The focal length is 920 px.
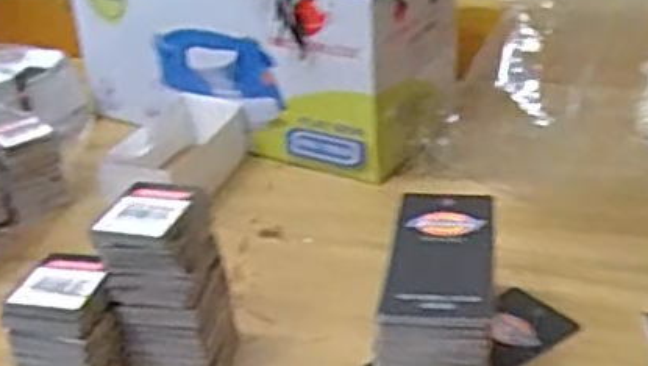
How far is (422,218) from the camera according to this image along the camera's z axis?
1.539 ft

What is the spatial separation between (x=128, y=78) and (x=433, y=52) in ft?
0.80

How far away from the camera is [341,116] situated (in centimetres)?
62.6

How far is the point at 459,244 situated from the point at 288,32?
8.82 inches

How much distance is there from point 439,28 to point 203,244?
0.29m

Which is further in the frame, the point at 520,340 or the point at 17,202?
the point at 17,202

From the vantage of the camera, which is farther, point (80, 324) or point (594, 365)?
point (594, 365)

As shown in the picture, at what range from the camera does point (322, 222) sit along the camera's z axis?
60.1cm

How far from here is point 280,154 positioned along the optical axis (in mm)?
668

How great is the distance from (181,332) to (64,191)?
22.5cm

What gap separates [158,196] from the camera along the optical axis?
1.465ft

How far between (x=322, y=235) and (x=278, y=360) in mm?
123

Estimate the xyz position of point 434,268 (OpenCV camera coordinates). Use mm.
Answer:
(53, 40, 440)

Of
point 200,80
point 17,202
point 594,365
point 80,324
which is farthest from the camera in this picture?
point 200,80

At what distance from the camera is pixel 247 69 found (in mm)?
654

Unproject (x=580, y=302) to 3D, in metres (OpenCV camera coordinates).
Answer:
(0.139, 0.065, 0.505)

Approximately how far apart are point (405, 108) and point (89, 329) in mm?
302

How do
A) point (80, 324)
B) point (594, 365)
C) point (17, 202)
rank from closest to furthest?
point (80, 324) → point (594, 365) → point (17, 202)

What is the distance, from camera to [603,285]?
52.0cm

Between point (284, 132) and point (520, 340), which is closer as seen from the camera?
point (520, 340)

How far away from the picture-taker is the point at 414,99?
653mm

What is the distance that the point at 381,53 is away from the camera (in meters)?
0.59

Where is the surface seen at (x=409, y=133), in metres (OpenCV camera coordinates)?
(0.060, -0.035, 0.647)
